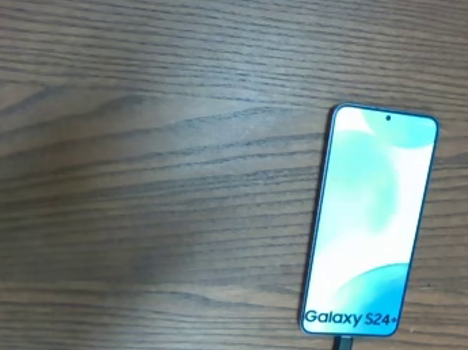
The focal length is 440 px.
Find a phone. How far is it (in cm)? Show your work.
Pixel: (380, 151)
Edges: (350, 334), (386, 110)
Size in the image = sqrt((386 - 350)^2 + (334 - 110)^2) = 227 px
True size: about 15.6 cm
Distance = focal length * true size / size in the image = 440 * 15.6 / 227 = 30.2 cm
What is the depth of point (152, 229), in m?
0.29
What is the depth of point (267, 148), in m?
0.29
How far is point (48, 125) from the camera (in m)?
0.26
